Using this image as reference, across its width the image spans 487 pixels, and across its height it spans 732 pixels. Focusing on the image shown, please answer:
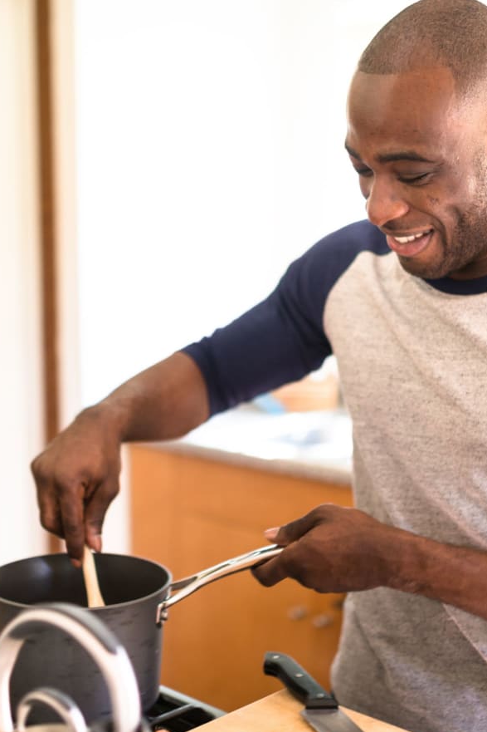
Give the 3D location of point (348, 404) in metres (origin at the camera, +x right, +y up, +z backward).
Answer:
(0.14, -0.05, -1.33)

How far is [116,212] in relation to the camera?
2690 millimetres

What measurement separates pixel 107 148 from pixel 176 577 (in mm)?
1112

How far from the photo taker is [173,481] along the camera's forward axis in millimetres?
2493

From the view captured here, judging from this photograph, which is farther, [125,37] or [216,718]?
[125,37]

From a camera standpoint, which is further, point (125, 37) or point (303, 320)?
point (125, 37)

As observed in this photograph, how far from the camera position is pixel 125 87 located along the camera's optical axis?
2651 mm

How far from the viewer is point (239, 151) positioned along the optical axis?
2.91 m

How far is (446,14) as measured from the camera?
108 cm

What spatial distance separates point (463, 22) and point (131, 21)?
1.71 meters

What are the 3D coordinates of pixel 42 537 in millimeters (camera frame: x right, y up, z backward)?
(-563, -482, -2874)

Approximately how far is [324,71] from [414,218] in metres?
1.91

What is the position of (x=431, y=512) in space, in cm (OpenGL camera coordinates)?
(22, -17, -121)

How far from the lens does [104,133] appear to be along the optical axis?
8.70 feet

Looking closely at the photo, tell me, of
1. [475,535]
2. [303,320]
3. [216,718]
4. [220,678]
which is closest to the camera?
[216,718]

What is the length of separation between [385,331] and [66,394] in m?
1.63

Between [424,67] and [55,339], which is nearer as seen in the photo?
[424,67]

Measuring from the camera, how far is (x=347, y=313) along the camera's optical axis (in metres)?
1.33

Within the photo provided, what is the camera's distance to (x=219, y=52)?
2797 mm

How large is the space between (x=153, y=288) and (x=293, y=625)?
3.32ft

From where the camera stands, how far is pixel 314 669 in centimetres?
219

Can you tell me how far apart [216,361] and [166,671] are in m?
1.38

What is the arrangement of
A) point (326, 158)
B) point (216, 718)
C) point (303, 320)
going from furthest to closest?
point (326, 158) → point (303, 320) → point (216, 718)
